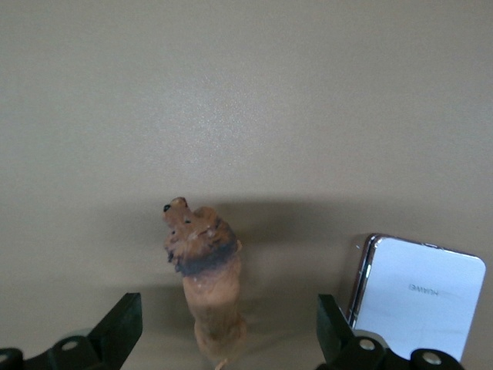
In the left-right direction, how far is the lion statue from the fingers?
From here, 0.5 inches left.
